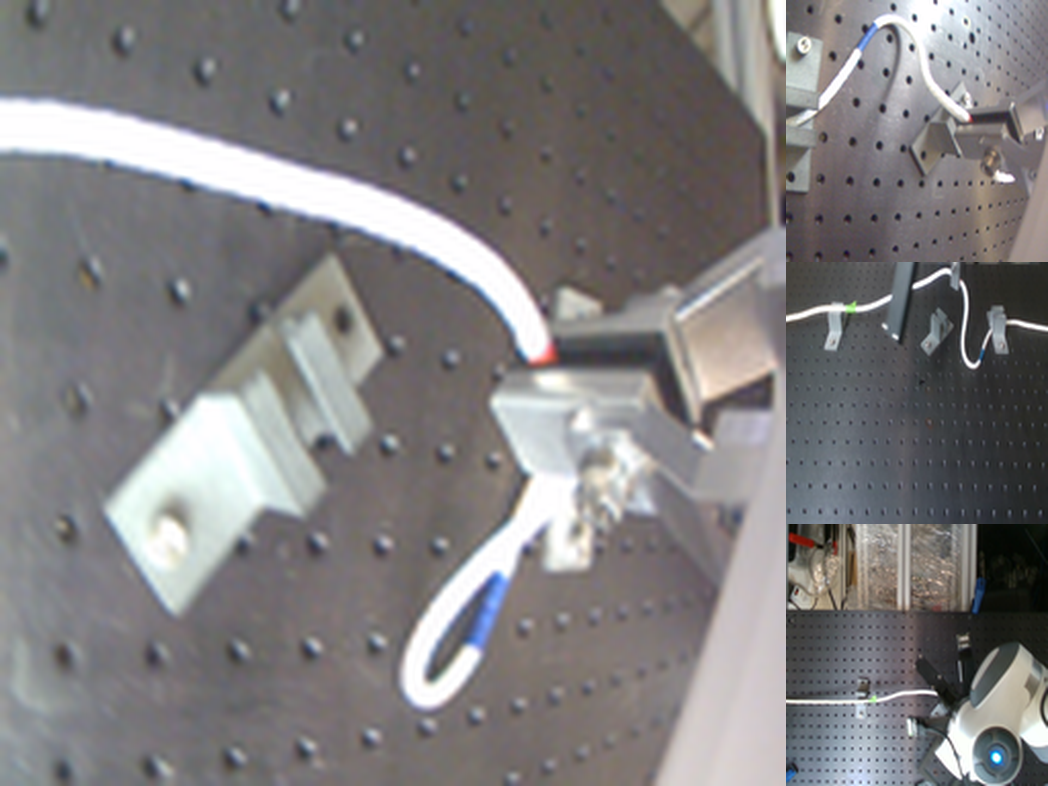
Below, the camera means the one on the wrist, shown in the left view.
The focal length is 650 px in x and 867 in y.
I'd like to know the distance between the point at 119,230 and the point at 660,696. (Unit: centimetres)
31.4 centimeters
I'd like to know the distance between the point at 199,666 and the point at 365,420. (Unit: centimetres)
7.0 centimeters
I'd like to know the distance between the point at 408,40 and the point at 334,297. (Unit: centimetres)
8.0 centimeters
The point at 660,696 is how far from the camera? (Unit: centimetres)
32.4 centimeters
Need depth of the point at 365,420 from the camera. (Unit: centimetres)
17.5 centimeters
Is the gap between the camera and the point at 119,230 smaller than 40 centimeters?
yep
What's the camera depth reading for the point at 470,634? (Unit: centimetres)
23.3 centimeters
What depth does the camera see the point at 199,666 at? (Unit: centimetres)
17.3 centimeters
